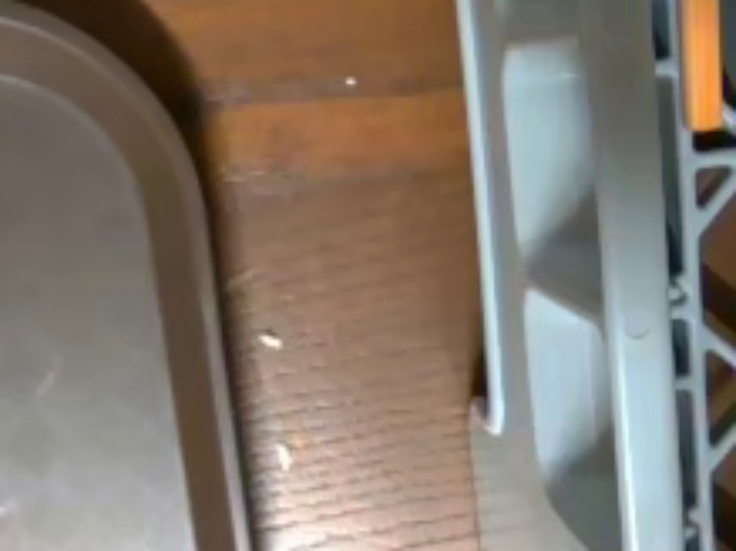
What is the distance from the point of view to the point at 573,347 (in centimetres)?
16.6

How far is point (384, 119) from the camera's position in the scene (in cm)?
24.0

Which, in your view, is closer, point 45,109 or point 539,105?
point 539,105

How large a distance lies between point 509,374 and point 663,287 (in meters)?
0.069

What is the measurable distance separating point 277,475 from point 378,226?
6.2 cm

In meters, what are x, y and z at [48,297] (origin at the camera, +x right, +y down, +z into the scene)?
(-0.070, 0.005, 0.237)

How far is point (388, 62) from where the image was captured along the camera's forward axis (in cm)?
23.8

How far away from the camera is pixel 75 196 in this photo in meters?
0.234

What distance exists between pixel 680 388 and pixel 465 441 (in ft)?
0.352

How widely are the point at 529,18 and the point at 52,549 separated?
162mm

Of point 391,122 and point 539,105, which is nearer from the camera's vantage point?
point 539,105

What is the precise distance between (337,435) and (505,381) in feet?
0.175

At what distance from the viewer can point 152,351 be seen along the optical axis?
0.241m

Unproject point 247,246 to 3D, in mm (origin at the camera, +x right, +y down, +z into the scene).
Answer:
(-27, -6, 242)

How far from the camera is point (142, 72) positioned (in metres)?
0.234

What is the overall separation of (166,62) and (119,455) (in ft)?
0.287

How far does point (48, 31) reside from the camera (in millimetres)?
224

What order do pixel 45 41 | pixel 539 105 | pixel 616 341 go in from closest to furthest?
pixel 616 341 < pixel 539 105 < pixel 45 41

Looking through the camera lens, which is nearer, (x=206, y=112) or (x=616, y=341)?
(x=616, y=341)

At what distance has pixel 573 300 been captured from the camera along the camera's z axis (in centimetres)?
15.8

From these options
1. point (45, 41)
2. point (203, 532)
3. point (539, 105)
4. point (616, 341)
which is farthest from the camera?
point (203, 532)

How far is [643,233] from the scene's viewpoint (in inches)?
5.63

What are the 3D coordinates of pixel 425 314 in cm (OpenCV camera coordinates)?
(1.3, 0.9, 24.7)
